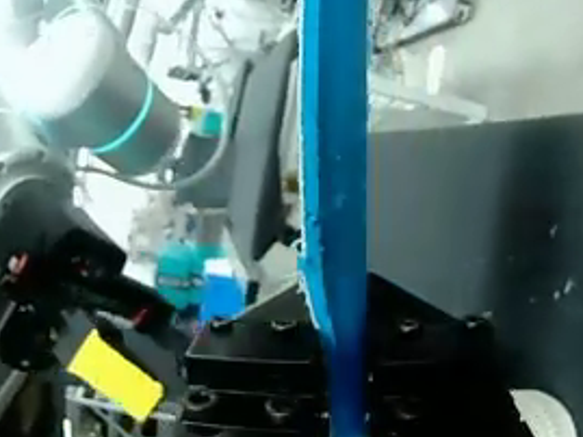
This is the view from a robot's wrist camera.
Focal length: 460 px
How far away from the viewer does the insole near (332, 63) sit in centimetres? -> 6.7cm
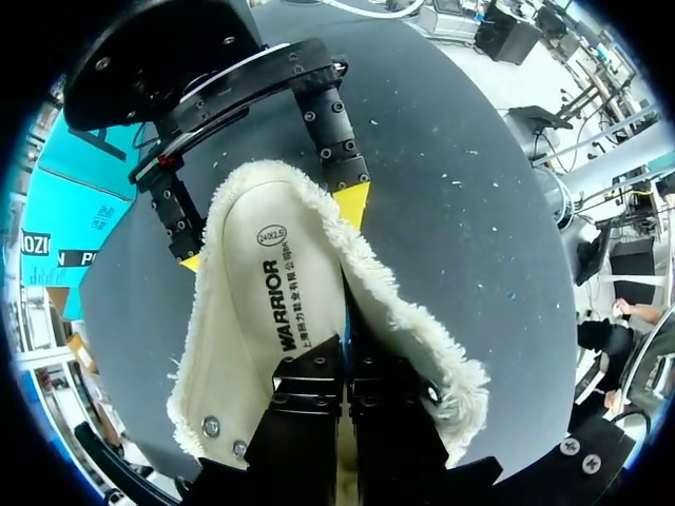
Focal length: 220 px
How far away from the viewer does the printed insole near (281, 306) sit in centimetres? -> 10.9cm
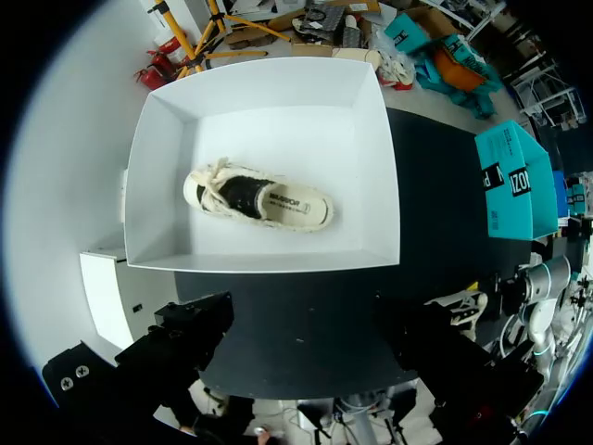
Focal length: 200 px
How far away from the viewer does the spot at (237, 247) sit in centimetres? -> 34.4cm
